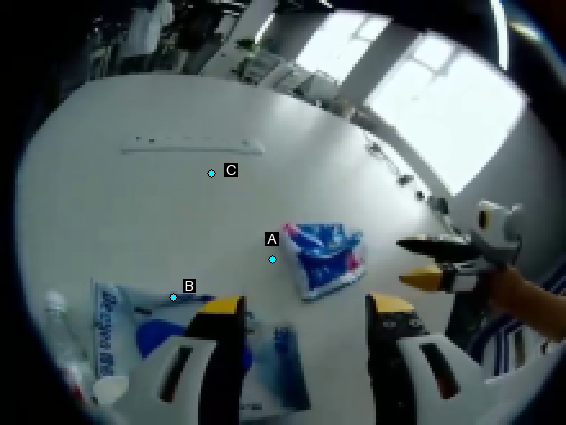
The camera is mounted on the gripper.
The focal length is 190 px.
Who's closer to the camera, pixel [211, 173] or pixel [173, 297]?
Pixel [173, 297].
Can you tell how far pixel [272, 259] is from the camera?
9.2in.
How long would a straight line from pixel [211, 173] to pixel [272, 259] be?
6.5in.
